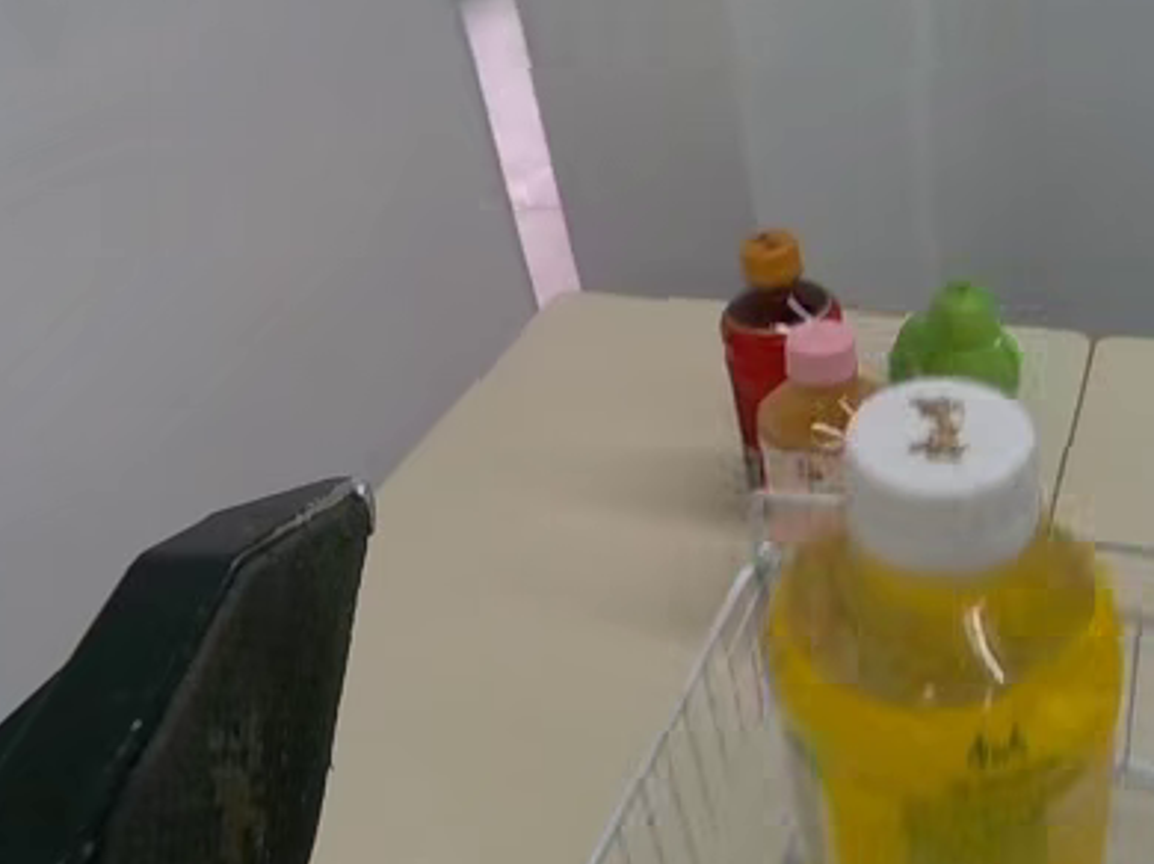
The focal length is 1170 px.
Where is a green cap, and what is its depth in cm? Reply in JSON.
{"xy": [954, 338], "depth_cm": 61.0}
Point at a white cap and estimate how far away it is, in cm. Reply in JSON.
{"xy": [942, 451], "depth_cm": 17.2}
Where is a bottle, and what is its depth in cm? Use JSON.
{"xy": [942, 634], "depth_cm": 17.5}
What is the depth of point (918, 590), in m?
0.174
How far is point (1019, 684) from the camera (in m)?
0.173
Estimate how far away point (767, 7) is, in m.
0.896
